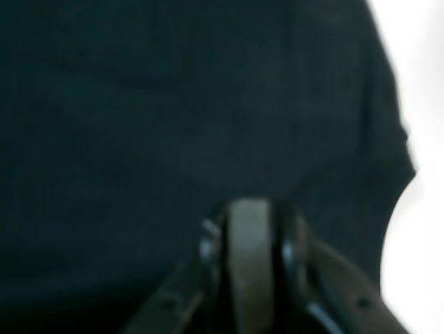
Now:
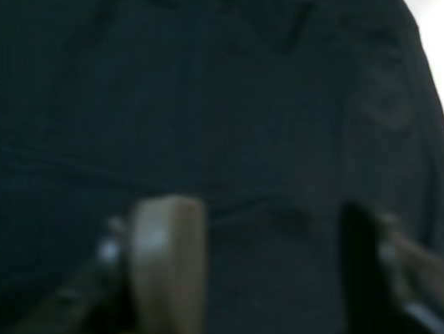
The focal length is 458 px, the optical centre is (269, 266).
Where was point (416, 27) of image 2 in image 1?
out of view
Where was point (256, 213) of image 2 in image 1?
[218, 89]
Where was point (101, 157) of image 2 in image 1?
[78, 43]
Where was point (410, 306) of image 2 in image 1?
on the gripper
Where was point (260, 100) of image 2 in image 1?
[217, 1]
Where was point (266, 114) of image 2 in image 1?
[223, 12]
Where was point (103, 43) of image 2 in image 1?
out of view
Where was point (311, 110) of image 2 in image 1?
[262, 10]
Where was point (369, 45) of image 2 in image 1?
out of view
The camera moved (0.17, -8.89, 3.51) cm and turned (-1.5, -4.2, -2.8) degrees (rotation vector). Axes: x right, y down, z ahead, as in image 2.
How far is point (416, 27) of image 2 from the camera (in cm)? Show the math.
In image 1: out of view, so can't triangulate
Depth by eye: about 29.7 cm
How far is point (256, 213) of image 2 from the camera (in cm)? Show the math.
In image 1: (218, 89)
Lens distortion: small
Corrected for the turn = (218, 89) rotated by (1.5, 4.2, 2.8) degrees = (260, 74)
Shift in y = 74 - 213 = -139 px
Pixels from centre = 74 - 266 = -192 px
Depth = (focal length * move down - pixels from centre * move ahead) / shift = (458 * (-8.89) - (-192) * 3.51) / (-139) = (-4071.62 - (-673.92)) / (-139) = -3397.7 / (-139) = 24.4 cm
